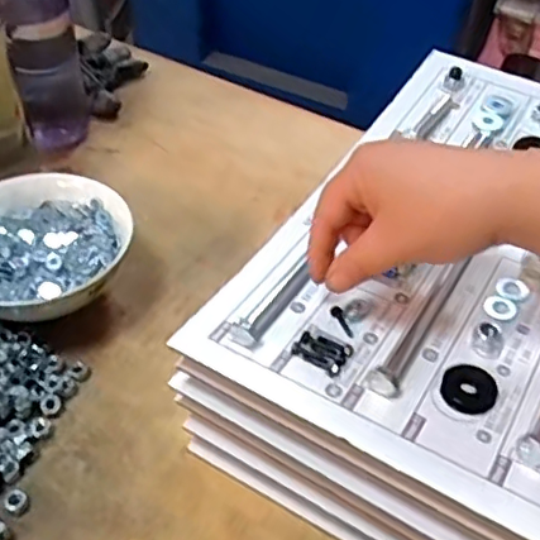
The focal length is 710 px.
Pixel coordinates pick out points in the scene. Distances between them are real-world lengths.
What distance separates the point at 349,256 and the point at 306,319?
5.8 cm

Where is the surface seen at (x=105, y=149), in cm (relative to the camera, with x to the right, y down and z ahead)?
(-16.4, -12.0, 71.2)

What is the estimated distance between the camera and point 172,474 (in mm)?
459

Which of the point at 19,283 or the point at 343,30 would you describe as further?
the point at 343,30

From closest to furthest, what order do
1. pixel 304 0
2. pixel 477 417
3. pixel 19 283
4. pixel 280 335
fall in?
1. pixel 477 417
2. pixel 280 335
3. pixel 19 283
4. pixel 304 0

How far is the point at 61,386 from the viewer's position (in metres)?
0.50

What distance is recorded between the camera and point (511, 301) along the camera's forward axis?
44.4 centimetres

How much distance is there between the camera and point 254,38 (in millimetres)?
1945

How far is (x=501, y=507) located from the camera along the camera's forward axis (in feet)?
1.12

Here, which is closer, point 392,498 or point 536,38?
point 392,498

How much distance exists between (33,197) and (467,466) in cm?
39.0

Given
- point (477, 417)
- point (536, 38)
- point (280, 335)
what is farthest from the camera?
point (536, 38)

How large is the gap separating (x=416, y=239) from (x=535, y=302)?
121 millimetres

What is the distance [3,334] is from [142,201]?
0.18 meters

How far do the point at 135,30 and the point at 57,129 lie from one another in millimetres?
1467

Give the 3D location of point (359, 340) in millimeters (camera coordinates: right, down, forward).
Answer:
(52, 41, 417)

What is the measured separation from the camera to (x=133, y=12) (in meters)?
2.06

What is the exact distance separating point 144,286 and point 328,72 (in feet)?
4.83

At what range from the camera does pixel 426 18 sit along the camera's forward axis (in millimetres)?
1656

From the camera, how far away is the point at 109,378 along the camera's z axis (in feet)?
1.69

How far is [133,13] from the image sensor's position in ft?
6.75

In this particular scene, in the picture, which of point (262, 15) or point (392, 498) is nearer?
point (392, 498)

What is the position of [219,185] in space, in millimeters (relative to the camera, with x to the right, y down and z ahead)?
(-47, -79, 666)
